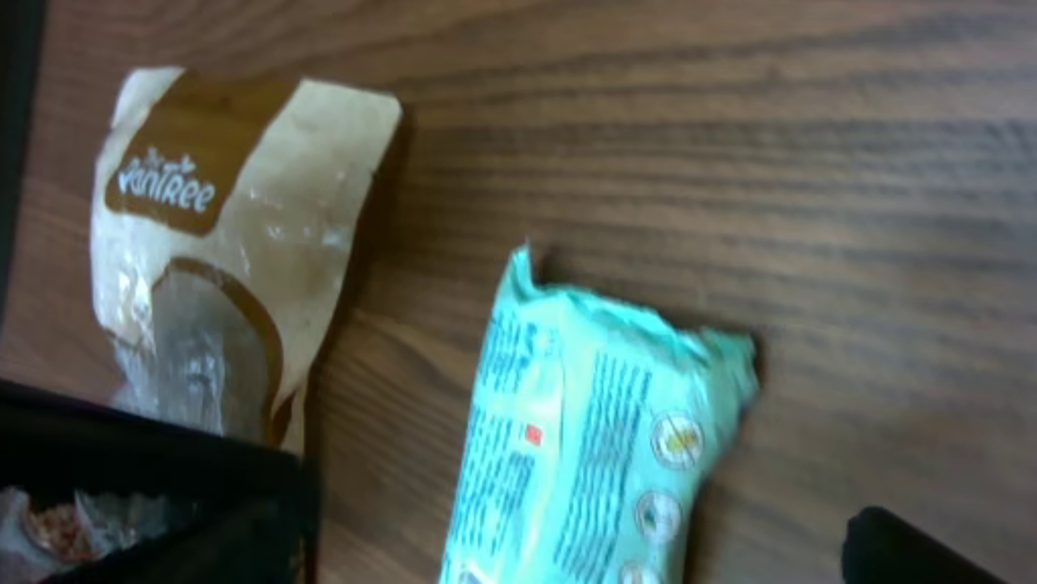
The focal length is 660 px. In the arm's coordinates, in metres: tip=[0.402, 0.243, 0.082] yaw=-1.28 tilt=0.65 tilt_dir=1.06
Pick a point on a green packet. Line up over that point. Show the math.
Green packet: pixel (616, 392)
Where the gripper would land: (717, 453)
Offset right in the picture ≈ -0.023 m
Offset up in the picture ≈ 0.013 m
Picture right, in the arm's axes = (cos(yaw), sin(yaw)) = (cos(-1.28), sin(-1.28)) = (0.287, -0.958)
Picture up, in the arm's axes = (-sin(yaw), cos(yaw)) = (0.958, 0.287)
Move = offset right · picture right + offset up · picture up = -0.023 · (0.287, -0.958) + 0.013 · (0.958, 0.287) = (0.006, 0.026) m
Goal = tip + move = (0.402, 0.243) + (0.006, 0.026) = (0.408, 0.269) m
Length of the move = √(0.006² + 0.026²) = 0.027 m
Lined up before the move (within 0.02 m)? 0.027 ≥ 0.02, so no
